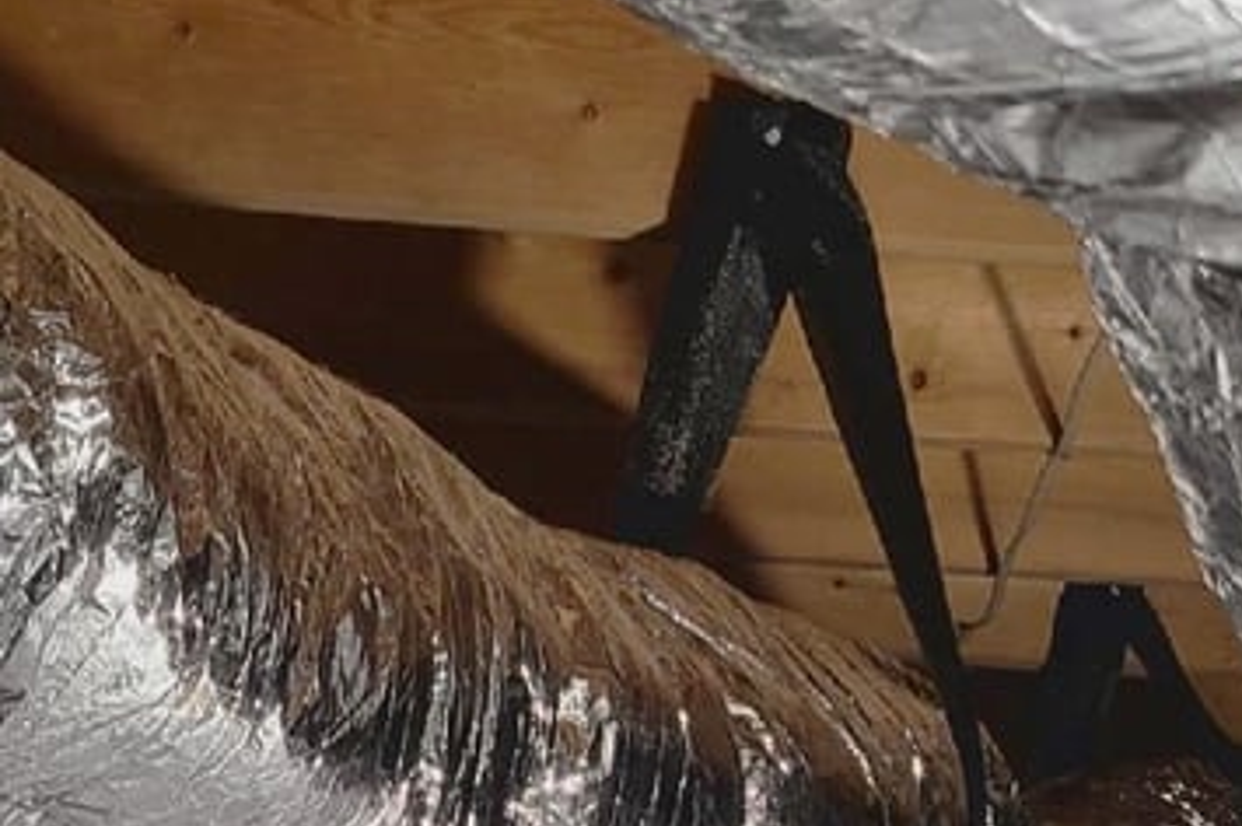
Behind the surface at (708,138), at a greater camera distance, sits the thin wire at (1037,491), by 91 centimeters.
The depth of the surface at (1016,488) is 519 centimeters.
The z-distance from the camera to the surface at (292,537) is 330 centimeters.
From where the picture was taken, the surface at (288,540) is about 329 centimeters away.
